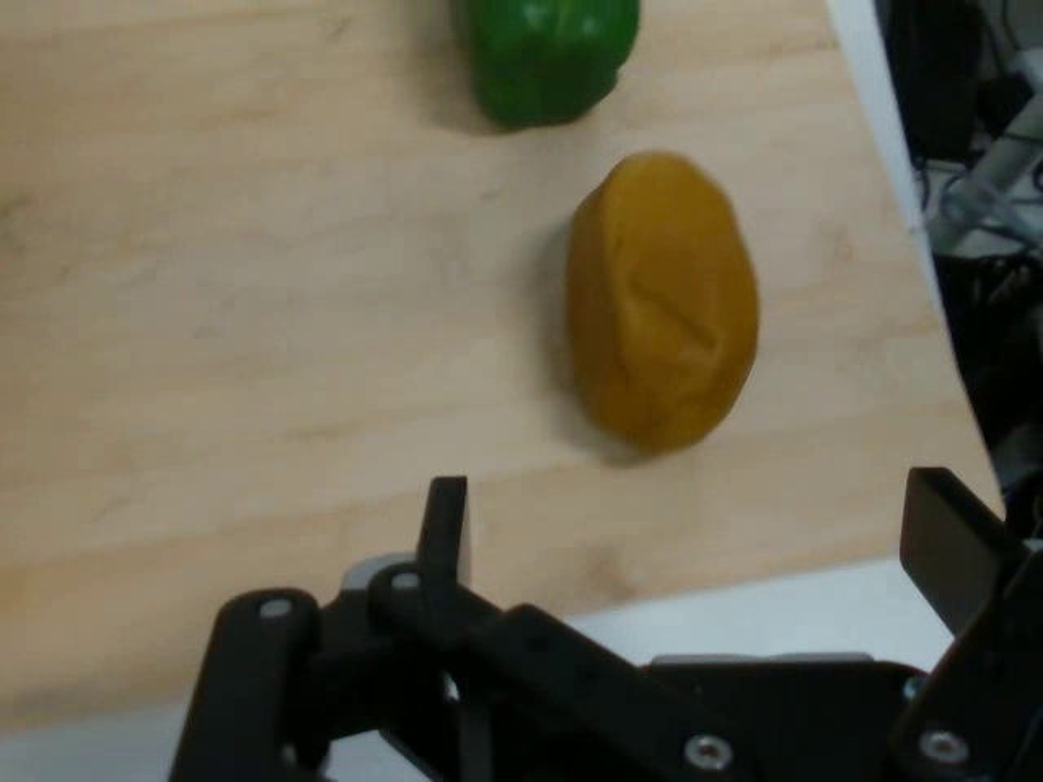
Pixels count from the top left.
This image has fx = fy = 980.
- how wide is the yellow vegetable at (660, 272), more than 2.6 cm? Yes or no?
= Yes.
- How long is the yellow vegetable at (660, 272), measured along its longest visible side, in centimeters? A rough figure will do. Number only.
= 9
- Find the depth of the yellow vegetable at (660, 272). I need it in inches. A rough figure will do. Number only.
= 11
